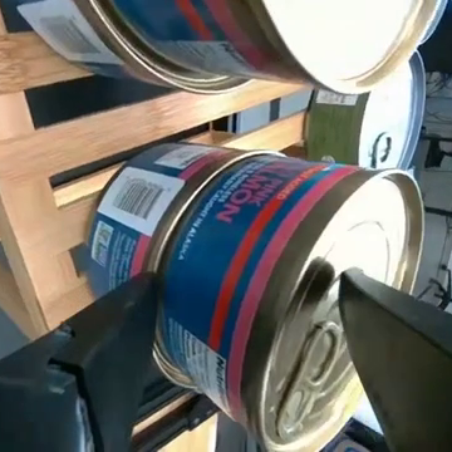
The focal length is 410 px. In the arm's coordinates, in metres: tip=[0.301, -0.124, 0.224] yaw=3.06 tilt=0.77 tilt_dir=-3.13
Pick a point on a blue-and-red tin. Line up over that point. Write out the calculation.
Blue-and-red tin: at (268, 271)
Spot straight below the gripper: (241, 296)
Offset right in the picture ≈ -0.005 m (measured parallel to the ground, though from here the point appears right of the landing spot)
Offset up in the picture ≈ 0.013 m
Picture right, in the arm's axes = (cos(yaw), sin(yaw)) = (cos(3.06), sin(3.06)) = (-0.997, 0.082)
Picture up, in the arm's axes = (-sin(yaw), cos(yaw)) = (-0.082, -0.997)
Move = offset right × picture right + offset up × picture up = -0.005 × (-0.997, 0.082) + 0.013 × (-0.082, -0.997) = (0.004, -0.013) m
Goal = tip + move = (0.301, -0.124) + (0.004, -0.013) = (0.305, -0.137) m
Length of the move = √(0.004² + (-0.013)²) = 0.014 m
Lined up before moving (within 0.02 m)? 0.014 < 0.02, so yes
